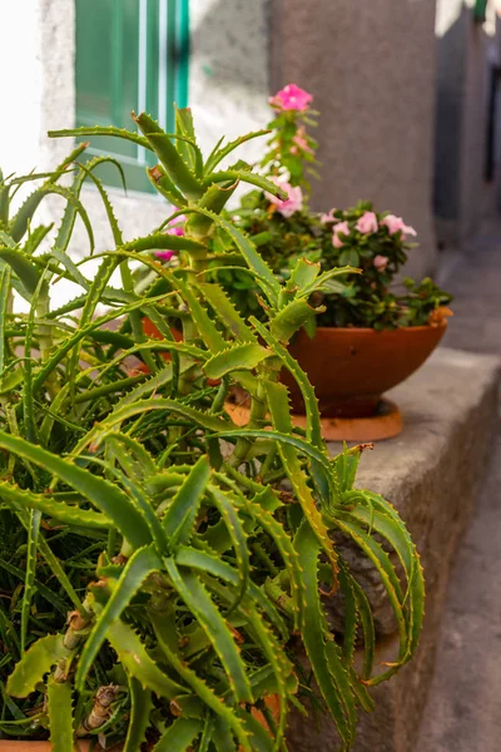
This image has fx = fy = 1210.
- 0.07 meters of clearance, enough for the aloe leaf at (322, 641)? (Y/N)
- Y.
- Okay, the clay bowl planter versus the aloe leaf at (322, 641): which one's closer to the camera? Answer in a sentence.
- It's the aloe leaf.
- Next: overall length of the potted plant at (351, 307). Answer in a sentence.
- I'd guess 0.54 meters.
